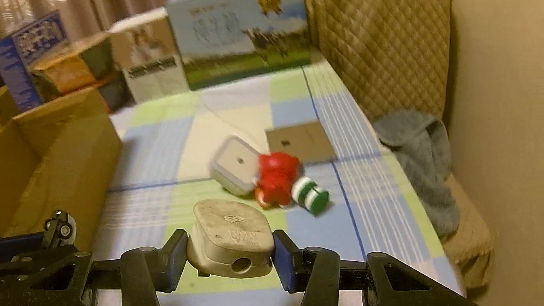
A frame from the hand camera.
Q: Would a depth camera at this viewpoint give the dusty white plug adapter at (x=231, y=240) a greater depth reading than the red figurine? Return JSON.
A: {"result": "no"}
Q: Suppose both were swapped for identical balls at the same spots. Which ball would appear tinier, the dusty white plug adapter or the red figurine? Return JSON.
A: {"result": "the red figurine"}
